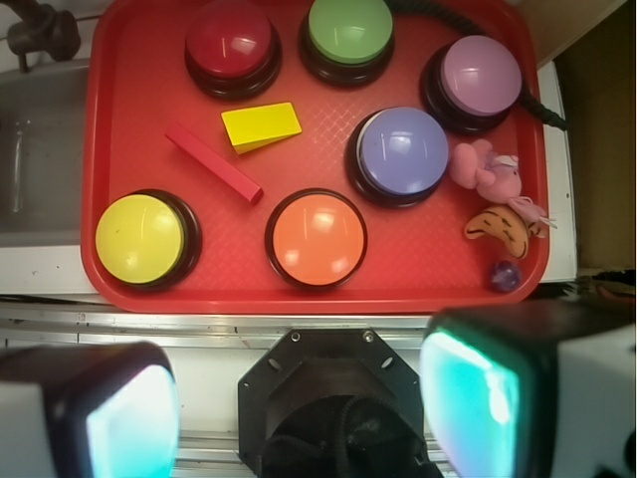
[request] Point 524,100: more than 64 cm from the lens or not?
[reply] no
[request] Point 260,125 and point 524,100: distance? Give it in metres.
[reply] 0.24 m
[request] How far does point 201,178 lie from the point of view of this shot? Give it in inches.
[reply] 11 in
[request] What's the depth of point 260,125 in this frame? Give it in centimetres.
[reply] 27 cm
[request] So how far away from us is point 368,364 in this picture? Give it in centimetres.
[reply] 27 cm
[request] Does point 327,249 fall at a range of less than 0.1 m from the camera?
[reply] no
